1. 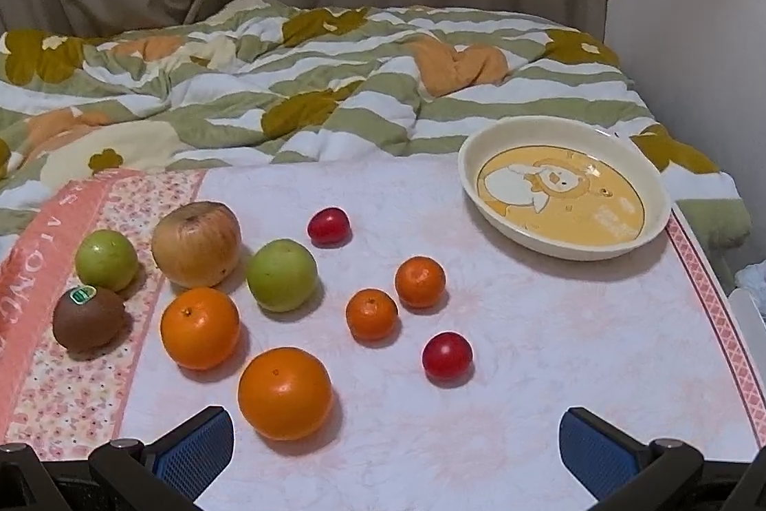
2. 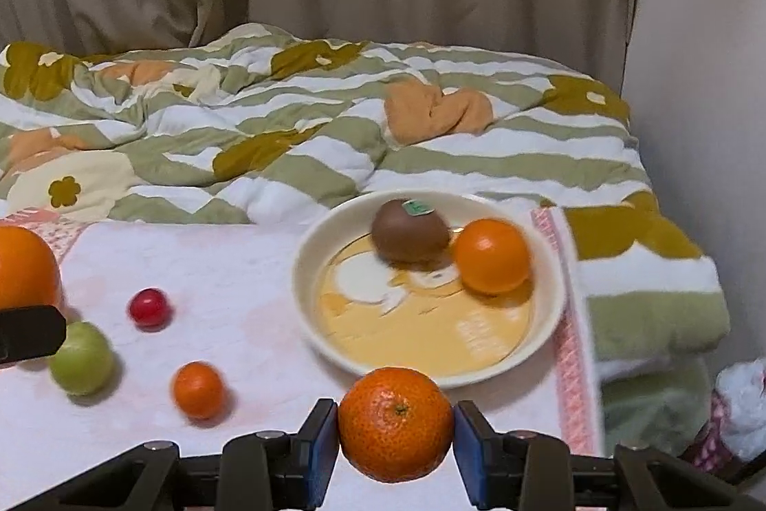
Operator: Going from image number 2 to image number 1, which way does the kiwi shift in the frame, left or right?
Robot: left
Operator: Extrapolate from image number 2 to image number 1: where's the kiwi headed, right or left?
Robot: left
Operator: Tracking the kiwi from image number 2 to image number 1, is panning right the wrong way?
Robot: yes
